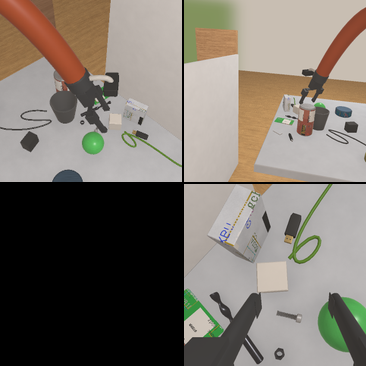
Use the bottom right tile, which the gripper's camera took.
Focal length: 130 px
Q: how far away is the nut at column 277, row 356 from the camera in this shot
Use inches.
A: Roughly 7.6 inches from the viewpoint.
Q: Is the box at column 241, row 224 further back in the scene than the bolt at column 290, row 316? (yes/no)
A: No
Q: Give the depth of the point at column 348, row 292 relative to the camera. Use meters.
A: Approximately 0.196 meters.
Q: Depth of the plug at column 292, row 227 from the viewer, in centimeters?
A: Approximately 21.4 centimeters.
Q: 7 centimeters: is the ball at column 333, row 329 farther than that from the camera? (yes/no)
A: Yes
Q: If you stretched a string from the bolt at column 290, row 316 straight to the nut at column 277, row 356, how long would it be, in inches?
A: My estimate is 2.3 inches.
